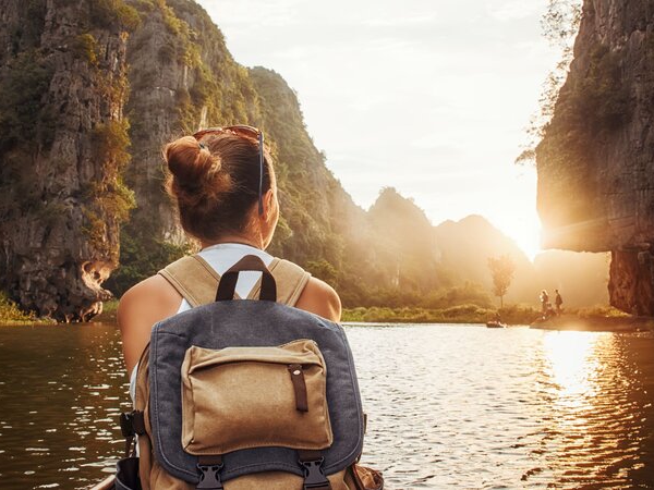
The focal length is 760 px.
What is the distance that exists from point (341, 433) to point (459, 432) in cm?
937

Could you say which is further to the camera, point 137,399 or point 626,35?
point 626,35

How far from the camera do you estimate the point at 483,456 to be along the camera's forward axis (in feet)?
31.2

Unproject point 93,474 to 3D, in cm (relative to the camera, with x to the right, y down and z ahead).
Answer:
(-256, 252, 849)

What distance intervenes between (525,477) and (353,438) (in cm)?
675

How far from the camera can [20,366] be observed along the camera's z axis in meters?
19.2

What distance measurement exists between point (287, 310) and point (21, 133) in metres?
54.2

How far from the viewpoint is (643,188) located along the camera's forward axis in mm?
35709

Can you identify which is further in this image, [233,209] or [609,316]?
[609,316]

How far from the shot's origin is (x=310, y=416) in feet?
7.56

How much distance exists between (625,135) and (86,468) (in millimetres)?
34612

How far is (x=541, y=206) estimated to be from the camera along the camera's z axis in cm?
4454

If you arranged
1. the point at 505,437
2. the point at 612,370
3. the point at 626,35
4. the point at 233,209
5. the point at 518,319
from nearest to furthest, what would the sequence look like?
the point at 233,209 → the point at 505,437 → the point at 612,370 → the point at 626,35 → the point at 518,319

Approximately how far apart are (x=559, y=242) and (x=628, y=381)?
1078 inches

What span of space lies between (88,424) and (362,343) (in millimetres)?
23905

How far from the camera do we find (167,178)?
2.83m

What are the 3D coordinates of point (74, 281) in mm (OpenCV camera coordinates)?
(-15943, 2311, 49038)

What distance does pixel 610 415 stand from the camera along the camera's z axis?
1242cm

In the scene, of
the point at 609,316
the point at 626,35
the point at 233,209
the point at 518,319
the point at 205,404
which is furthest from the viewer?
the point at 518,319

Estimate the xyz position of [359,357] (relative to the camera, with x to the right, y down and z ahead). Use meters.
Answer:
(1.11, 3.90, 26.32)

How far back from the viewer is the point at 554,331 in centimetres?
4889

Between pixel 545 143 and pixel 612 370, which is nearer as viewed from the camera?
pixel 612 370

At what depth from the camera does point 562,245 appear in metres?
43.3
